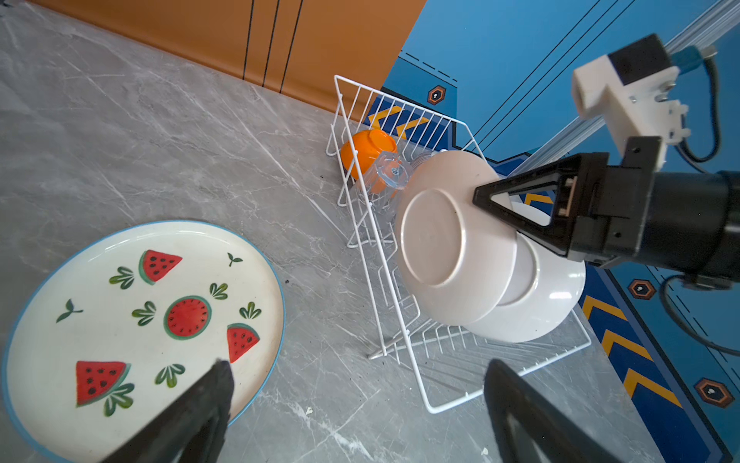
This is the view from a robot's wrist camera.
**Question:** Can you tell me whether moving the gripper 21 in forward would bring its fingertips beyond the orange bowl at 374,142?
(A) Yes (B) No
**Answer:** A

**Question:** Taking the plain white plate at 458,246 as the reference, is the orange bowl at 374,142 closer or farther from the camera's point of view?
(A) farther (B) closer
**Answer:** A

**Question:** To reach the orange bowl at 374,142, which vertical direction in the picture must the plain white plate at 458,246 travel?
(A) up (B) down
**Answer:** A

